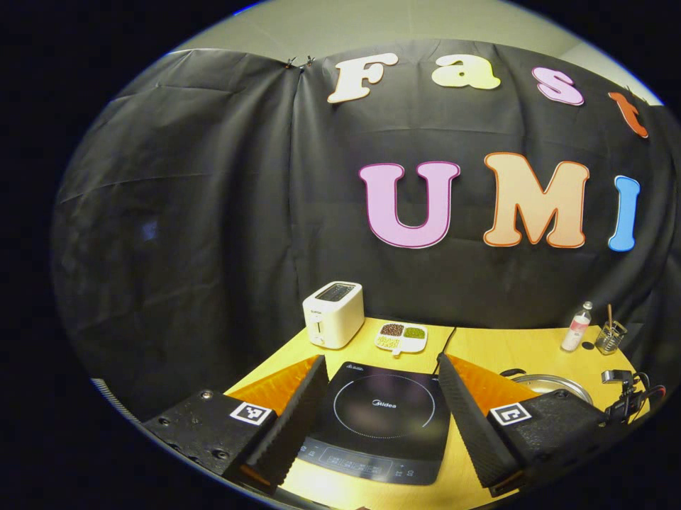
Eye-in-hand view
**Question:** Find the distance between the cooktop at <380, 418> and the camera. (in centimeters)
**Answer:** 29.8

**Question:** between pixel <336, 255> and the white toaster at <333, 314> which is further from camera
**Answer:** pixel <336, 255>

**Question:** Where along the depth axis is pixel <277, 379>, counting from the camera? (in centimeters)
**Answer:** 10.7

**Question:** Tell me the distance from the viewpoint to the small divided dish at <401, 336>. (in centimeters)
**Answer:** 61.2

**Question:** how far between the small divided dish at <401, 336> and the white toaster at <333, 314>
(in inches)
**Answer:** 9.2

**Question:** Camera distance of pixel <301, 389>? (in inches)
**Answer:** 3.8

